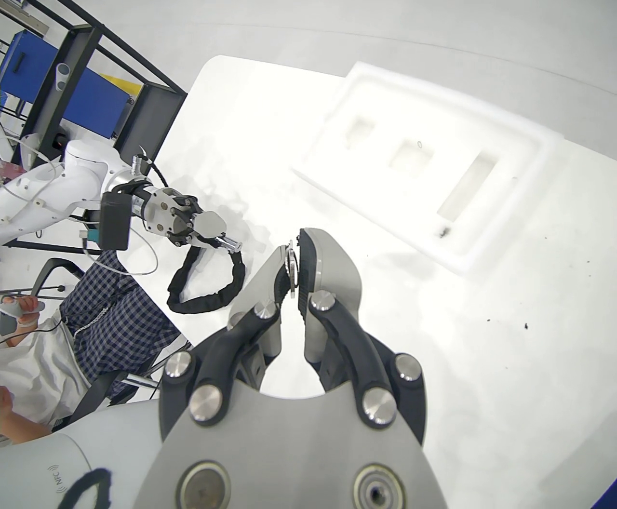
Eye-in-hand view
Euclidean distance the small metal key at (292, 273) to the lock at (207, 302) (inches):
15
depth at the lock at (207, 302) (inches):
17
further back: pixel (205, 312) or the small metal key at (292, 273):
pixel (205, 312)
